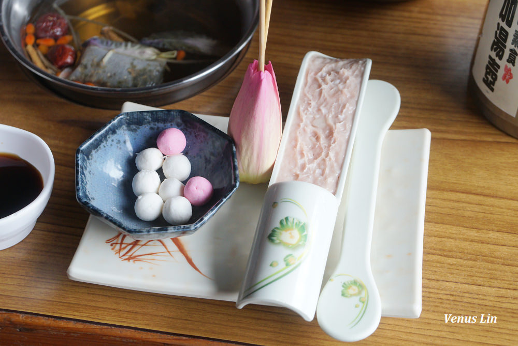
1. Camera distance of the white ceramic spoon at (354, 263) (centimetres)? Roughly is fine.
It's about 44 cm away.
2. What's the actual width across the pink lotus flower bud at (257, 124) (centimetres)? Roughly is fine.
4 cm, roughly.
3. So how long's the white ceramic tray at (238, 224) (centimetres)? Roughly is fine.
24 cm, roughly.
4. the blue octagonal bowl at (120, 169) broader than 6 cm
yes
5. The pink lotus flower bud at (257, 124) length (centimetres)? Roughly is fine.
Maybe 8 cm.
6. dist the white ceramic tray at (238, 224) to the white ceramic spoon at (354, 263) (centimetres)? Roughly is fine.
About 8 cm apart.
